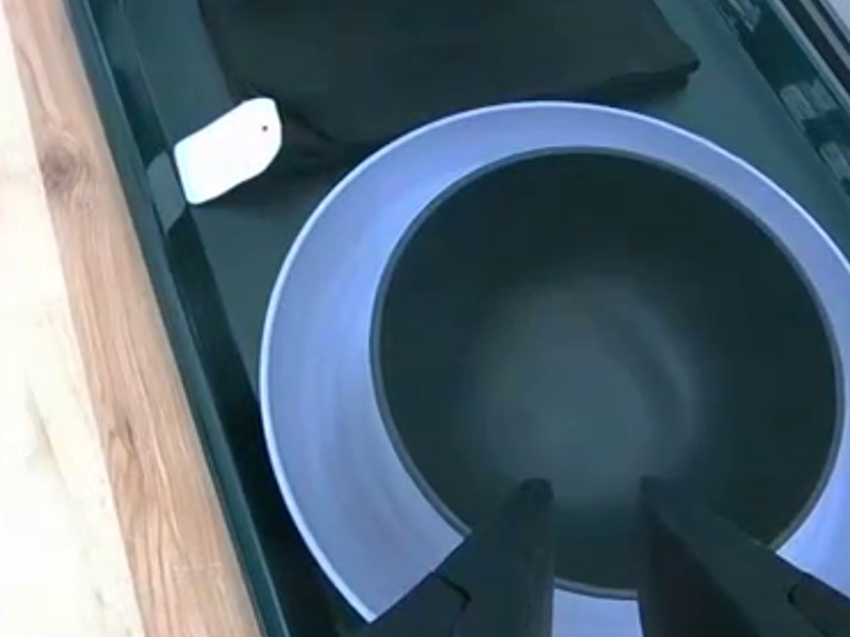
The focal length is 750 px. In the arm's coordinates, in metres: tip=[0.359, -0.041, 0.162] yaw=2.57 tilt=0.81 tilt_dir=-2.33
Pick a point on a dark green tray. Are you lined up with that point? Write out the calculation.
Dark green tray: pixel (759, 101)
Going straight down, the gripper lands at: (454, 630)
Gap right in the image: about 0.157 m
Gap up in the image: about 0.281 m
Image right, in the arm's axes = (cos(yaw), sin(yaw)) = (cos(2.57), sin(2.57)) = (-0.841, 0.541)
Image up, in the arm's axes = (-sin(yaw), cos(yaw)) = (-0.541, -0.841)
Move = gap right * image right + gap up * image up = 0.157 * (-0.841, 0.541) + 0.281 * (-0.541, -0.841) = (-0.284, -0.151) m
New position = tip + move = (0.359, -0.041) + (-0.284, -0.151) = (0.075, -0.192) m
Length of the move = sqrt((-0.284)^2 + (-0.151)^2) = 0.322 m
Lined up (within 0.02 m)? 0.322 >= 0.02, so no
